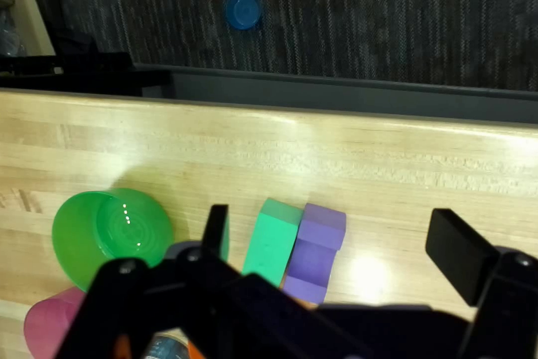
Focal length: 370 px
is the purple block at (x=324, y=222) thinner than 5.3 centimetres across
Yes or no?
Yes
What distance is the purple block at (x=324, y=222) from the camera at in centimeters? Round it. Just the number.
31
